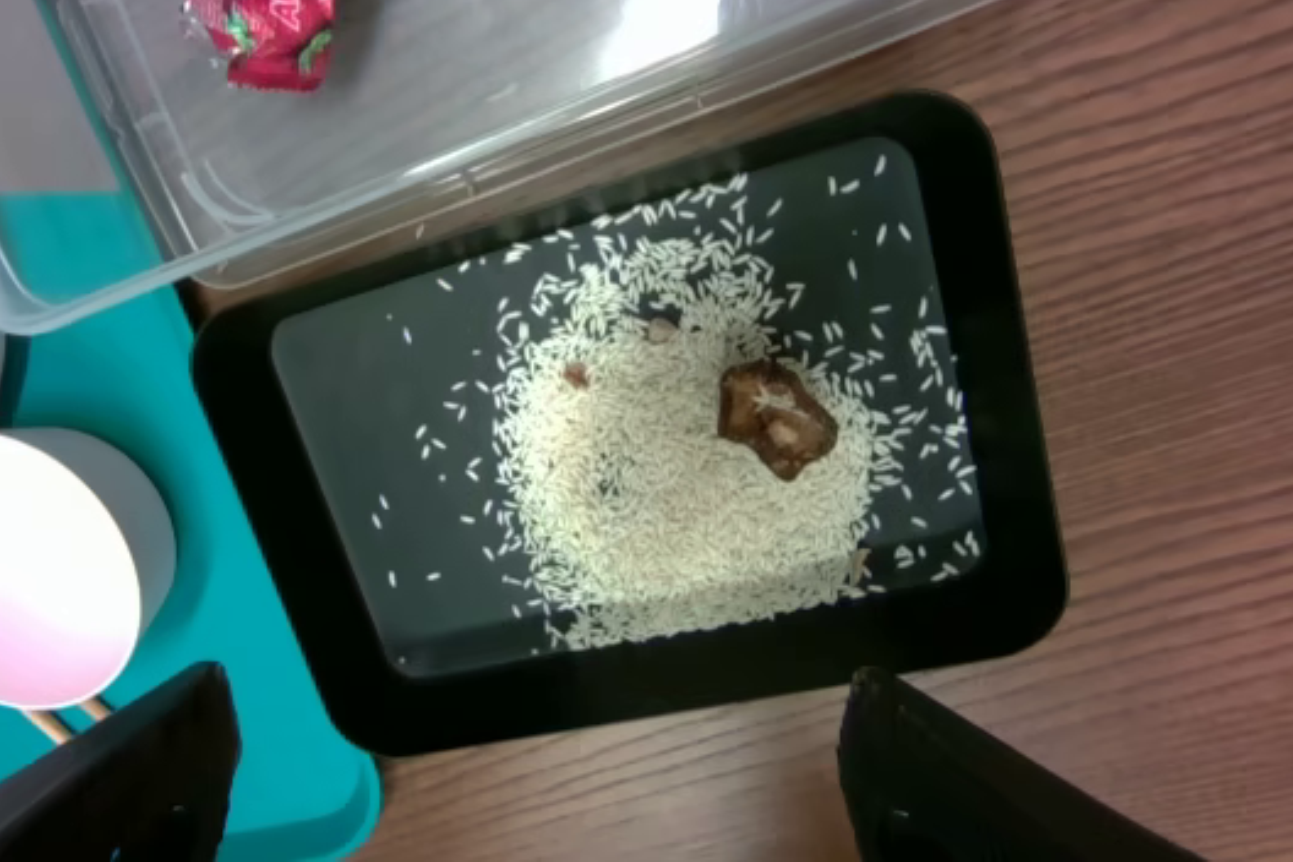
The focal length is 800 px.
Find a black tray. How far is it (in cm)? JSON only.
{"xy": [434, 682], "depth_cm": 34.7}
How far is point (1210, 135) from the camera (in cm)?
25.1
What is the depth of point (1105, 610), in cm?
29.7
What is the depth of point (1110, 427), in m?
0.28
